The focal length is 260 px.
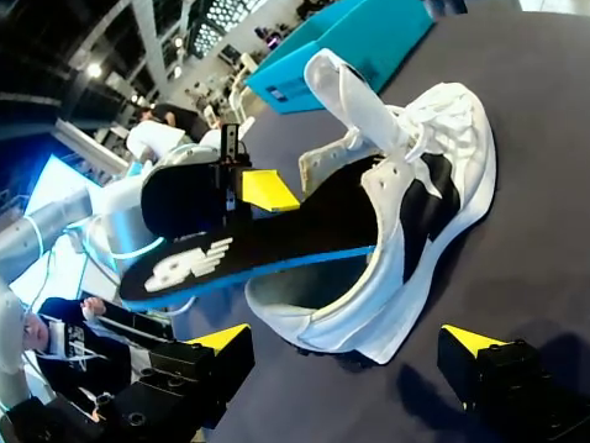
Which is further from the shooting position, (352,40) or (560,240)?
(352,40)

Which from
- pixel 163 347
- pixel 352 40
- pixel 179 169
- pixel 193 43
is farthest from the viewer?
pixel 193 43

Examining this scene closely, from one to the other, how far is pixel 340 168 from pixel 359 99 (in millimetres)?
65

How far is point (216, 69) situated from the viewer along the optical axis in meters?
6.282

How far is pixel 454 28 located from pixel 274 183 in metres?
0.496

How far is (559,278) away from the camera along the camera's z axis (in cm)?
10.8

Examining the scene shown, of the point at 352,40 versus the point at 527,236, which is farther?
the point at 352,40

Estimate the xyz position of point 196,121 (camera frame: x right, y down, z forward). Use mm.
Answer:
(-1142, -1110, 2634)

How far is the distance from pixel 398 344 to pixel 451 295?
0.060 metres

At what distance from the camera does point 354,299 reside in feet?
0.493

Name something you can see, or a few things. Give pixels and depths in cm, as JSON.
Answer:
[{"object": "insole", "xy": [258, 247], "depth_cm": 13.3}]

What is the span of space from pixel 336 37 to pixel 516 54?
27.0 centimetres

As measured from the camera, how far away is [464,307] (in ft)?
0.524

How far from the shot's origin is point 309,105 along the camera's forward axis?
0.525 m

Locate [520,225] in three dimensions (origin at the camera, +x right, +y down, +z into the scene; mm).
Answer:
(177, 0, 149)

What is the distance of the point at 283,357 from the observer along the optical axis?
0.912 ft

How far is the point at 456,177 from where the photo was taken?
0.169 metres

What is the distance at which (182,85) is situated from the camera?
621.5cm
